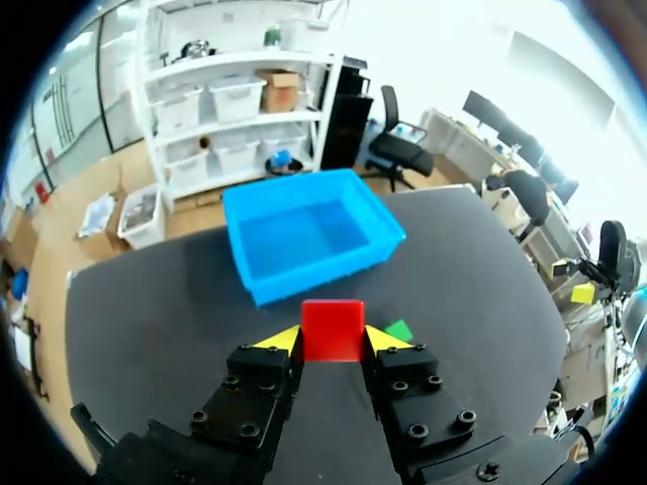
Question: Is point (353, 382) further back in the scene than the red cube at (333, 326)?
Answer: yep

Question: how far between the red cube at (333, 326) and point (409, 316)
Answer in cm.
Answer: 23.4 cm

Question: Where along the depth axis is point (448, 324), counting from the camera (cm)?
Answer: 30.0 cm

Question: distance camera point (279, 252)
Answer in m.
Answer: 0.320 m

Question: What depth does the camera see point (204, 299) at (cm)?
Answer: 25.0 cm

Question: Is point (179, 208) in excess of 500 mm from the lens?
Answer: yep

